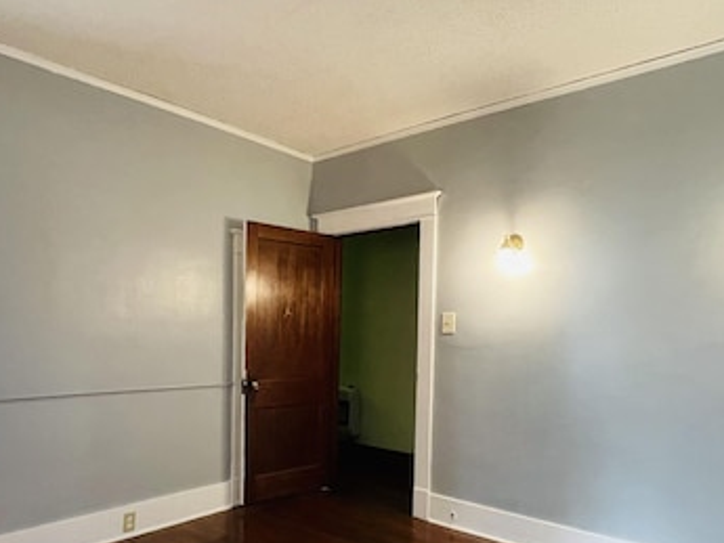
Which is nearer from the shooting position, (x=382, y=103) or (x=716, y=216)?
(x=716, y=216)

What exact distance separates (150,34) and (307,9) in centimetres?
80

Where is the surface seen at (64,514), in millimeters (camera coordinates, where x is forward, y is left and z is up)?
(2687, 1687, -1375)

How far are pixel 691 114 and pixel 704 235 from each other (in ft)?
2.02

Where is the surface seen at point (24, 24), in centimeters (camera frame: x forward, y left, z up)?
(256, 161, 114)

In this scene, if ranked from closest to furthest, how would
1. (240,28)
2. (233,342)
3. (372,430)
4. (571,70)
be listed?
(240,28)
(571,70)
(233,342)
(372,430)

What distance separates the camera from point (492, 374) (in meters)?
3.43

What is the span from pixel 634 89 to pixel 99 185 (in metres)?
2.98

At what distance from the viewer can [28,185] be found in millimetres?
2743

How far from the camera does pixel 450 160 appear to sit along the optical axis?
12.5ft

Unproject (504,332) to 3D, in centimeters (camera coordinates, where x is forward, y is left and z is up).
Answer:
(341, -86, -41)

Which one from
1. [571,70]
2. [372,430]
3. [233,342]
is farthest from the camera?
[372,430]

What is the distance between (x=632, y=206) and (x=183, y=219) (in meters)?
2.65

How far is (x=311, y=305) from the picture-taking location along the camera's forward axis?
420 cm

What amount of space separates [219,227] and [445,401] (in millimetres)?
1974

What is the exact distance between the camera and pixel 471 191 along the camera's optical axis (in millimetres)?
3683

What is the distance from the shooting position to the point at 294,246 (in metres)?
4.12

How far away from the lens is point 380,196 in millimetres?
4099

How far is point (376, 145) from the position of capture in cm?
417

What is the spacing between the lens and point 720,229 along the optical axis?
2849mm

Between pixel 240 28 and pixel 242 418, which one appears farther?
pixel 242 418

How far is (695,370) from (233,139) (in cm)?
315
